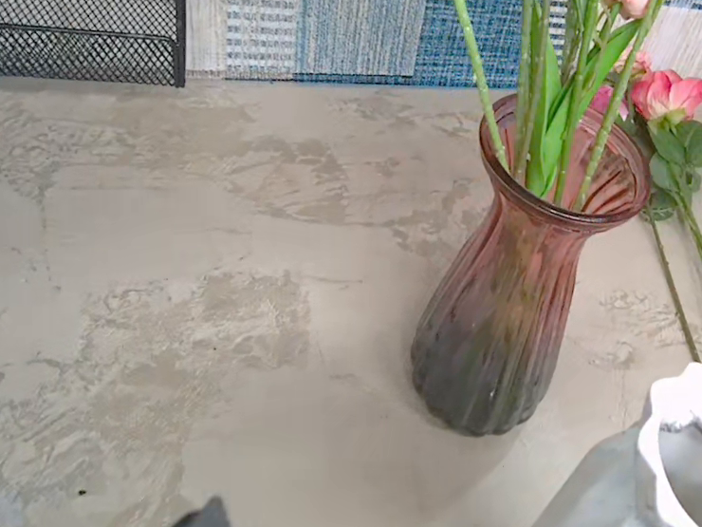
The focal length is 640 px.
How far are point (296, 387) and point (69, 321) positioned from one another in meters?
0.151

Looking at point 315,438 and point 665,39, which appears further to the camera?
point 665,39

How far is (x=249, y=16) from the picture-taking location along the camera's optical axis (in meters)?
0.655

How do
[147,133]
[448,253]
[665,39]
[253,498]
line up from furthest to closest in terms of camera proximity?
[665,39] > [147,133] > [448,253] > [253,498]

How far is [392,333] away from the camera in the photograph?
50.8 centimetres

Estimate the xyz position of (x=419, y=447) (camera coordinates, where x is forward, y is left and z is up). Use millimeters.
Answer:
(454, -50, -116)

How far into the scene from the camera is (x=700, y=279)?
0.571 metres

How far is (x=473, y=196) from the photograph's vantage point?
609 millimetres

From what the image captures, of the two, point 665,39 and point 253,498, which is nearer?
point 253,498

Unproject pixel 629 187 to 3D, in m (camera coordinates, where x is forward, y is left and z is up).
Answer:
(0.326, -0.152, 0.039)

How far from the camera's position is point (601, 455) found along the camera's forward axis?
0.234m

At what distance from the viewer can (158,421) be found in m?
0.457

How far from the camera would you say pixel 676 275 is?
57.2 cm

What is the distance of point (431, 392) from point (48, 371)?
0.235 metres

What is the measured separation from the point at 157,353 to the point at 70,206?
144mm

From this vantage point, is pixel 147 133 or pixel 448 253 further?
pixel 147 133

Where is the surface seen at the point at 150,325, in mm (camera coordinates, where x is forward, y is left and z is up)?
(498, 127, -36)

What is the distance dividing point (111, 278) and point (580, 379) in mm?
351

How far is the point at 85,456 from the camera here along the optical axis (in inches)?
17.36

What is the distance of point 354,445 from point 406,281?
13.7 centimetres

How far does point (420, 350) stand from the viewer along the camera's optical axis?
17.91 inches

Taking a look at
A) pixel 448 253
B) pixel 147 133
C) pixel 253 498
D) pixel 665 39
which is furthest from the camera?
pixel 665 39

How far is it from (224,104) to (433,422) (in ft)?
1.149
